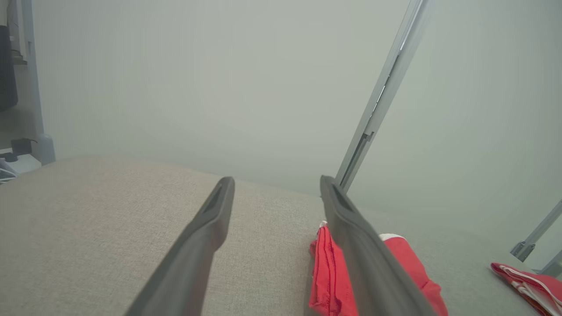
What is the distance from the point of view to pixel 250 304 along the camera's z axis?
0.22m

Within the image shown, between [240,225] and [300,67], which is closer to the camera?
[240,225]

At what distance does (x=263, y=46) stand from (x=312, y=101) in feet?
0.70

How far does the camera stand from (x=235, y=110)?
0.66 metres

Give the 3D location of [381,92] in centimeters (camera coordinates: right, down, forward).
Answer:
(32.9, -24.5, 70.3)

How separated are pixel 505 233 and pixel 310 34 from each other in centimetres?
121.2

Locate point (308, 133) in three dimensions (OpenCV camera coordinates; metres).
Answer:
(0.091, -0.113, 0.714)

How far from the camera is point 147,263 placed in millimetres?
230

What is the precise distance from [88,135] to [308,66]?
70.8 cm

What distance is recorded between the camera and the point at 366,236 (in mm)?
71

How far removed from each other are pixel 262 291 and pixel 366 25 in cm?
71.5

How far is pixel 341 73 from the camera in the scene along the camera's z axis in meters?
0.66

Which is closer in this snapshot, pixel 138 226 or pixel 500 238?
pixel 138 226

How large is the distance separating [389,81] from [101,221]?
79.9 centimetres

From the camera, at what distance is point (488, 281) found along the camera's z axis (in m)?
0.36

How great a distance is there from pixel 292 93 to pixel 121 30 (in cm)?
48.1

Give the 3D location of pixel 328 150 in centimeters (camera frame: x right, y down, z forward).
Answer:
(16.2, -5.8, 74.3)

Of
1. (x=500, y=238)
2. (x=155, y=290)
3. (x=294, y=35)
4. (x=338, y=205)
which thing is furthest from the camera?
(x=500, y=238)

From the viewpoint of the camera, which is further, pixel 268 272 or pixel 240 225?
pixel 240 225

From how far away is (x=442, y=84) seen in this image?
2.272 feet

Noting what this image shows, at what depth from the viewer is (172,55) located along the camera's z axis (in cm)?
57.8

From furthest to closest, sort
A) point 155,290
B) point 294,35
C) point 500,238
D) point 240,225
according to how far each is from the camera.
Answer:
1. point 500,238
2. point 294,35
3. point 240,225
4. point 155,290

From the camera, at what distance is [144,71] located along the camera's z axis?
58.6 cm
